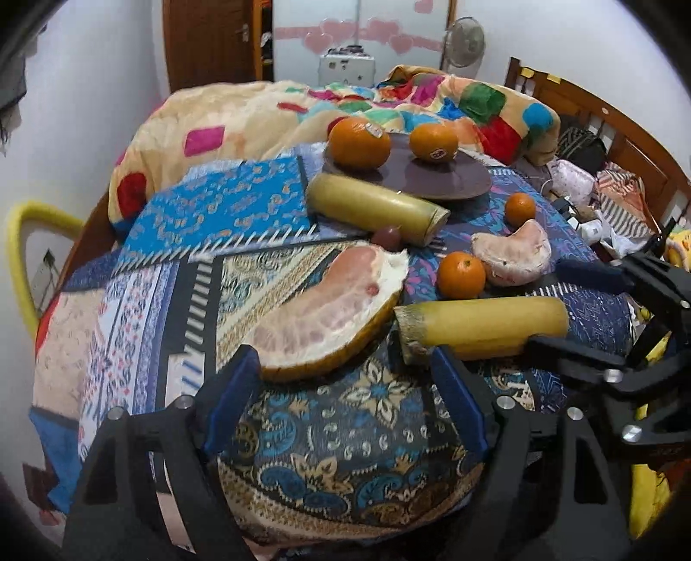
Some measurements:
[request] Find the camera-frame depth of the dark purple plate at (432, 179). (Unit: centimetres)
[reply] 27.2
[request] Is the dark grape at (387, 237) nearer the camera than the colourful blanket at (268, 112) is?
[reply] yep
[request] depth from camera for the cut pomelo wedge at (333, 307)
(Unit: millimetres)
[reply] 137
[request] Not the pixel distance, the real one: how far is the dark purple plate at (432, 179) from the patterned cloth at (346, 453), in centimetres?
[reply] 27.3
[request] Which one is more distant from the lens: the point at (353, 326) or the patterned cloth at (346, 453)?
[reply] point at (353, 326)
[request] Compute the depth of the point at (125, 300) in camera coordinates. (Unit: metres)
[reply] 0.156
